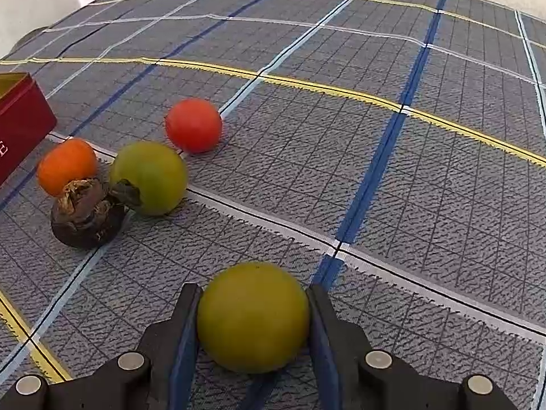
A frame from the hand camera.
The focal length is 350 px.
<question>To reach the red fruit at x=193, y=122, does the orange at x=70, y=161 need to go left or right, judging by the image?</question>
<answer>right</answer>
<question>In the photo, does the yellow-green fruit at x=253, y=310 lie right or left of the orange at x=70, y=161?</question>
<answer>right</answer>
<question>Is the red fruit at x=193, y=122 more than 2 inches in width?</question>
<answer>no</answer>
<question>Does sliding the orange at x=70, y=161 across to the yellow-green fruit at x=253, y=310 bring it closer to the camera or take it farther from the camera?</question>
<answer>closer</answer>
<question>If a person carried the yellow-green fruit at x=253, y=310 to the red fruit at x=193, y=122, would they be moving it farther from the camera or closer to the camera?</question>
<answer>farther</answer>
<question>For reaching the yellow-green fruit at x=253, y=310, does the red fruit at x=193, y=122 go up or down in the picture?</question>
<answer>down</answer>
